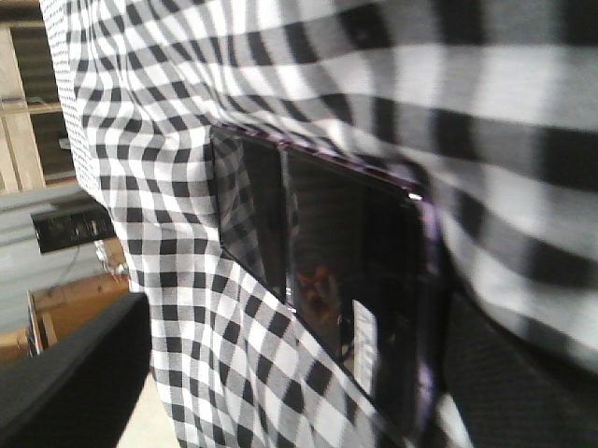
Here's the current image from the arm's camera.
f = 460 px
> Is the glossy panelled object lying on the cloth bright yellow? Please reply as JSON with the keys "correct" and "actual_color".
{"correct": false, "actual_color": "black or very dark"}
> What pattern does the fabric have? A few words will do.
Small checks (gingham)
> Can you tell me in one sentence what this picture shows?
A dark, glossy, flat-panelled object rests among folds of black-and-white checked cloth, with dark gripper fingers blurred at the bottom edges and a cluttered, out-of-focus background on the left.
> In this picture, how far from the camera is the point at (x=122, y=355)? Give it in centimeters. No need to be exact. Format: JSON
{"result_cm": 10}
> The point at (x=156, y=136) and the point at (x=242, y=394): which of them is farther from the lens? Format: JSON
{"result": "point at (x=156, y=136)"}
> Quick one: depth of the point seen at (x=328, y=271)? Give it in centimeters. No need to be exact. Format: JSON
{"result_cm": 16}
